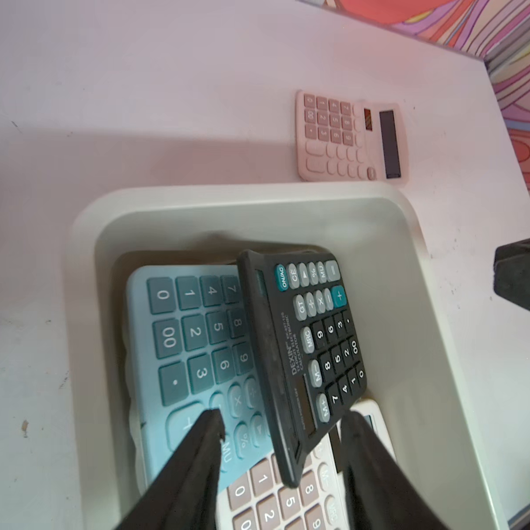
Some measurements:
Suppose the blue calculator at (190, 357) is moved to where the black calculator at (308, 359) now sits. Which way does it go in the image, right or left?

right

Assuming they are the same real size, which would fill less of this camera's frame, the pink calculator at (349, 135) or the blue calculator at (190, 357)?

the pink calculator

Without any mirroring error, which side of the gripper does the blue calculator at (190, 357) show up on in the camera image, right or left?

left

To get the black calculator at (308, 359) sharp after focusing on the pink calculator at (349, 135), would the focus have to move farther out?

no

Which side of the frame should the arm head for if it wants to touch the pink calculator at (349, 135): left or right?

right

